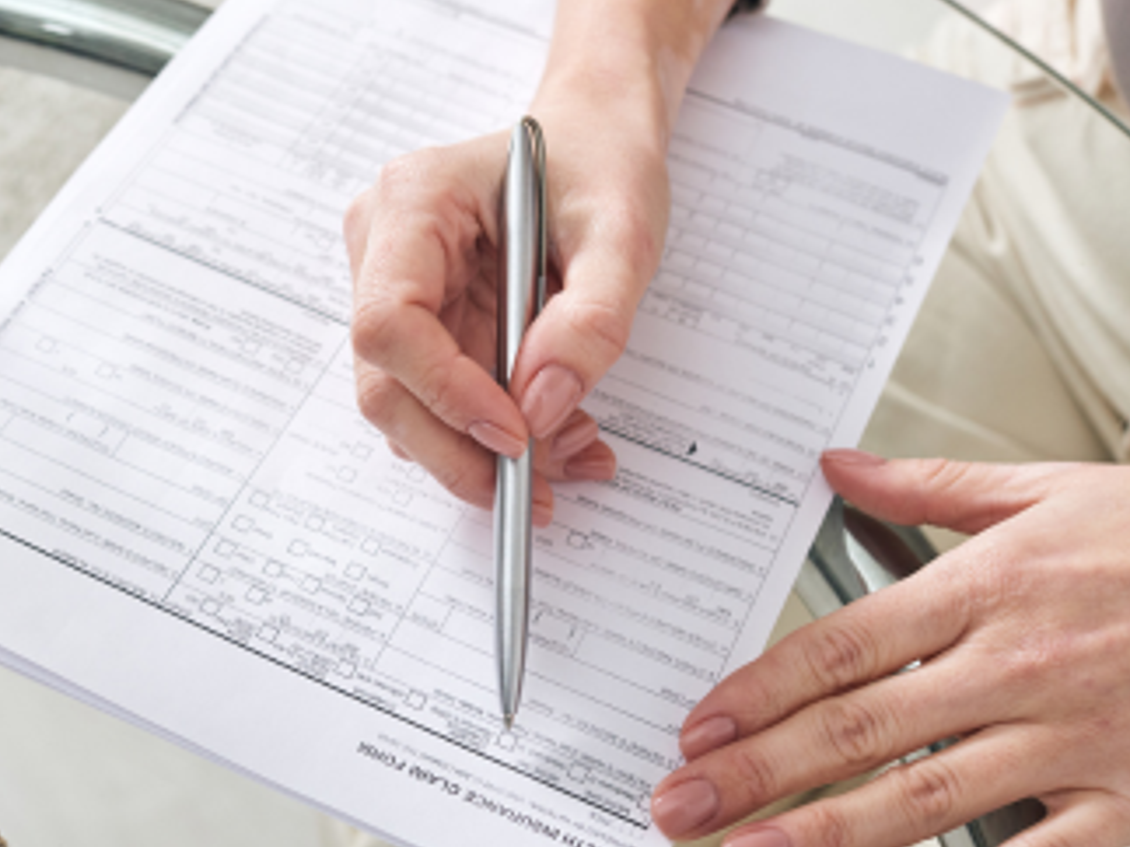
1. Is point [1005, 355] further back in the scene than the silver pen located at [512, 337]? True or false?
True
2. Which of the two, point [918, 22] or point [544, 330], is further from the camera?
point [918, 22]
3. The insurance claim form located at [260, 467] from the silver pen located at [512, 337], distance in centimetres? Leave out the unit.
6.6
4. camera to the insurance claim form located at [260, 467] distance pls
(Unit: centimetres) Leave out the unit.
49.9
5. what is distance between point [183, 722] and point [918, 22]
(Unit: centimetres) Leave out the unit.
33.6
